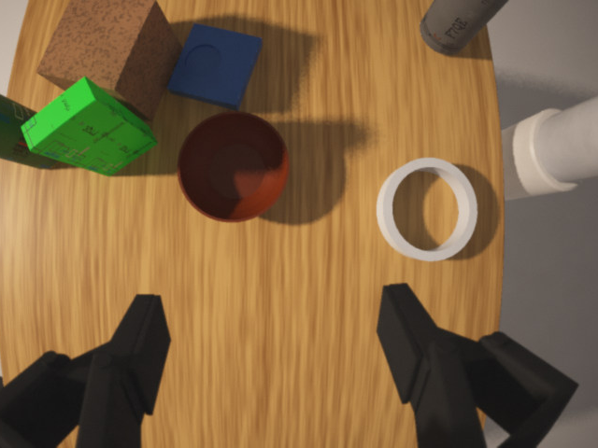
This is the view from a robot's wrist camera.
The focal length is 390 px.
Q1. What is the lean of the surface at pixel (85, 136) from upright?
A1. 0 deg

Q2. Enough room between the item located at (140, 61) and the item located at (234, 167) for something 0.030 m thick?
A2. Yep

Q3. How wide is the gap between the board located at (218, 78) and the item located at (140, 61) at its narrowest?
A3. 0.007 m

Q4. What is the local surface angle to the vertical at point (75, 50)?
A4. 90 deg

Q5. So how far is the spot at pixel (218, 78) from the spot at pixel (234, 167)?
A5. 0.085 m

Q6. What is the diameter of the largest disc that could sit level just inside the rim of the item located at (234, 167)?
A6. 0.091 m

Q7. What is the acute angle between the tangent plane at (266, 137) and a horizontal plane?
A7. 56 deg

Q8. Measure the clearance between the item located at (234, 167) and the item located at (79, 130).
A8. 0.035 m

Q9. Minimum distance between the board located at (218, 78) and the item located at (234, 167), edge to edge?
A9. 0.017 m

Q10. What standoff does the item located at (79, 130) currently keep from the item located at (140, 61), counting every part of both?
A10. 0.005 m

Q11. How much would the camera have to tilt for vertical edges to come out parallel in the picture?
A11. 88 deg

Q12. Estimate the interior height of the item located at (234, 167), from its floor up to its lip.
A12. 0.030 m

